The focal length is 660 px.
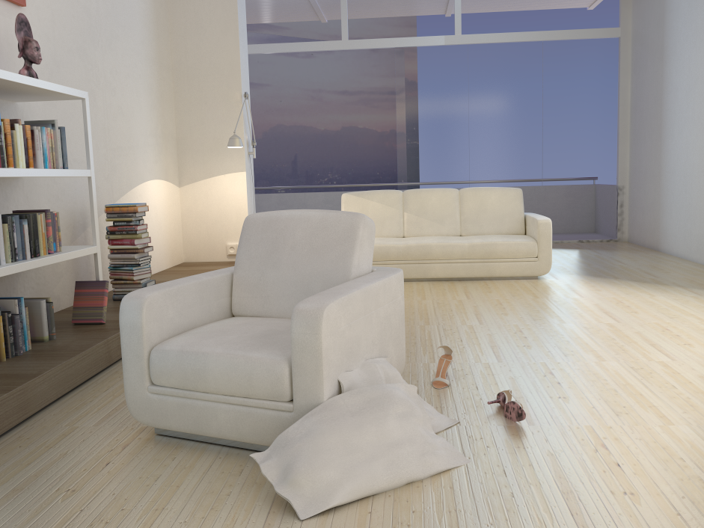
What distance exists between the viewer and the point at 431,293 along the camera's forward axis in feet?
18.4

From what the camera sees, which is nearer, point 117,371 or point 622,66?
point 117,371

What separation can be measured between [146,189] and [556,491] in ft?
16.0

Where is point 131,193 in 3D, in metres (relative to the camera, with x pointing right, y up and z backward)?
(-1.89, 0.61, -5.70)

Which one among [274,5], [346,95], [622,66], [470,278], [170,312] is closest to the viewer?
[170,312]

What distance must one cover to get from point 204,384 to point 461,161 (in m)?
7.24

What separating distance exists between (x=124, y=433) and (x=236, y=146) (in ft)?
13.1

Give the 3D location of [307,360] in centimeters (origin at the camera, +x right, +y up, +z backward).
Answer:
(-15, -33, -230)

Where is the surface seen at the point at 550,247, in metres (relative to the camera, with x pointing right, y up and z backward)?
(1.83, 0.16, -6.10)

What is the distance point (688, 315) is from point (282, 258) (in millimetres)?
3026

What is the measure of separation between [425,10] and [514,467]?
9.06 metres

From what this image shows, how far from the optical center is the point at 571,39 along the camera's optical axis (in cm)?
883

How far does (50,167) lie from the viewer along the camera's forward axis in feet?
12.1

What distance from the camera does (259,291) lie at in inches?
118

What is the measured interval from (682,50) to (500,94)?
8.01ft

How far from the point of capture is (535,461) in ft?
7.58

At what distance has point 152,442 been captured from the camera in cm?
260

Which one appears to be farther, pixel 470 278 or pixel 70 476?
pixel 470 278

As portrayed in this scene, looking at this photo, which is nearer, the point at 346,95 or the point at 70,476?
the point at 70,476

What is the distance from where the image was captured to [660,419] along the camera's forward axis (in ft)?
8.72

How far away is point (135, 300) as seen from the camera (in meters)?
2.62

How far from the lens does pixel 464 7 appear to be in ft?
32.7

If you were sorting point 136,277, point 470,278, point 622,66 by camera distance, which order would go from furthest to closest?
point 622,66, point 470,278, point 136,277
